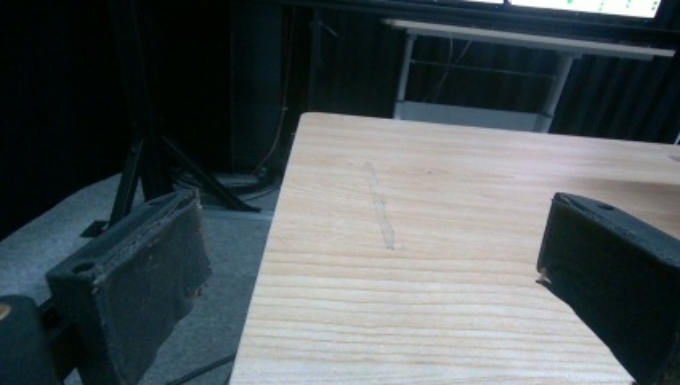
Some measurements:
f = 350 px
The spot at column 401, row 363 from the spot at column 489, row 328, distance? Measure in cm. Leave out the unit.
6.0
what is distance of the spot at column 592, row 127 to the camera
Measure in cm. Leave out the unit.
153.4
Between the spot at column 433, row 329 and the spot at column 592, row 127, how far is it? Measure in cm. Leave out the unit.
175.7
